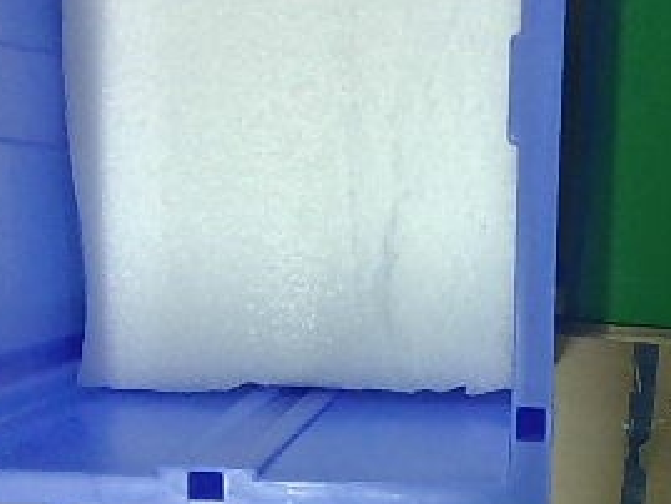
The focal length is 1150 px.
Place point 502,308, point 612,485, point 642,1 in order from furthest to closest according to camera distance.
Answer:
point 612,485, point 502,308, point 642,1

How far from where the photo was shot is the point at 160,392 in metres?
0.441

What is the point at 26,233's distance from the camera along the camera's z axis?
1.406 feet

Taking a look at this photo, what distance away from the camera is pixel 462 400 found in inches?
16.69

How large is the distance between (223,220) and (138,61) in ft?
0.206

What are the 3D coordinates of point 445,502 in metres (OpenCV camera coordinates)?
(0.031, 0.072, 0.330)

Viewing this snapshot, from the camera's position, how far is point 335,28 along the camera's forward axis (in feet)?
1.389

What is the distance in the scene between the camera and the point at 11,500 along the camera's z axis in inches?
13.98

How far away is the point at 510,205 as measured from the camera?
16.34 inches

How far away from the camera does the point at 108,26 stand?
438 mm

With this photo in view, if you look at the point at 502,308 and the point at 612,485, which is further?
the point at 612,485

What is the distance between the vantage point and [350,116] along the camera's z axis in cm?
42.4

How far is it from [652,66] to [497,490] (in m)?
0.157

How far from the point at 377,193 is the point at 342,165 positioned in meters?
0.016

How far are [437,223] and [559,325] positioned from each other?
5.9 cm

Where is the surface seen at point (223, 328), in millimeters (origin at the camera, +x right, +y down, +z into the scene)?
(-41, 28, 437)

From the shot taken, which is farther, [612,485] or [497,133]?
[612,485]

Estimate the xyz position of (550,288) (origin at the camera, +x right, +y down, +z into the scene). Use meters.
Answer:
(0.062, 0.010, 0.333)

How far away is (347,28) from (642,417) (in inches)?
7.38

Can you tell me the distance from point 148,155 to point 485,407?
0.151 m

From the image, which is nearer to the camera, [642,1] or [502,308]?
[642,1]

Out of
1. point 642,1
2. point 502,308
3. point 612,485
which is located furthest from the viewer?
point 612,485

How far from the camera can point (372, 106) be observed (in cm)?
42.3
